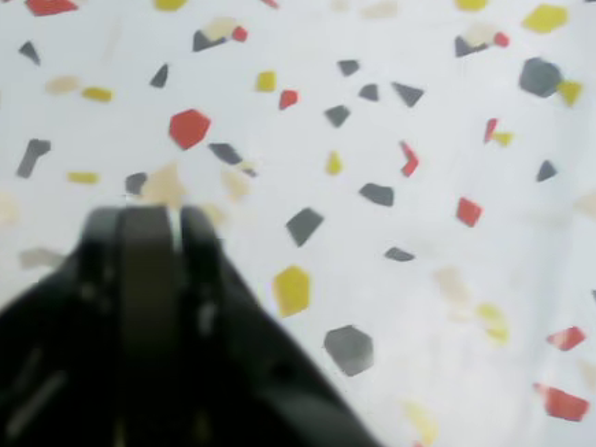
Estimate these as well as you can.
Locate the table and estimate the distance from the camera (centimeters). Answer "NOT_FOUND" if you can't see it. (482, 213), 24.2 cm
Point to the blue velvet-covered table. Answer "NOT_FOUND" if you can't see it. NOT_FOUND
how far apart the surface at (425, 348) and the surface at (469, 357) 1.2 cm
